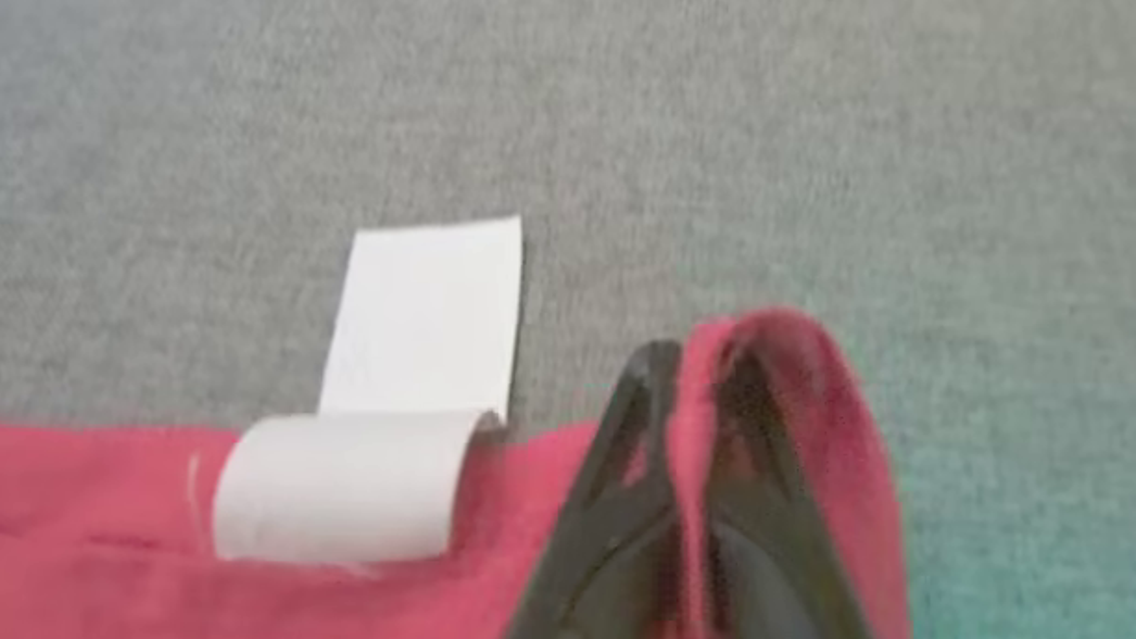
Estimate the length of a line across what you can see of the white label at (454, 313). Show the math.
Actual size ≈ 2.6 cm
Edge pixels: (337, 312), (519, 315)
Size in pixels = sqrt((519 - 337)^2 + (315 - 312)^2) = 182 px
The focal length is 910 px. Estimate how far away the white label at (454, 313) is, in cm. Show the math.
Distance = focal length * actual size / size in pixels = 910 * 2.6 / 182 = 13.0 cm
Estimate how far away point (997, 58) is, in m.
0.15
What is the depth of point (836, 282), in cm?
12.9
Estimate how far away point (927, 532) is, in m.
0.11
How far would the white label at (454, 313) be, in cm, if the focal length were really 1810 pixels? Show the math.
Distance = focal length * actual size / size in pixels = 1810 * 2.6 / 182 = 25.9 cm
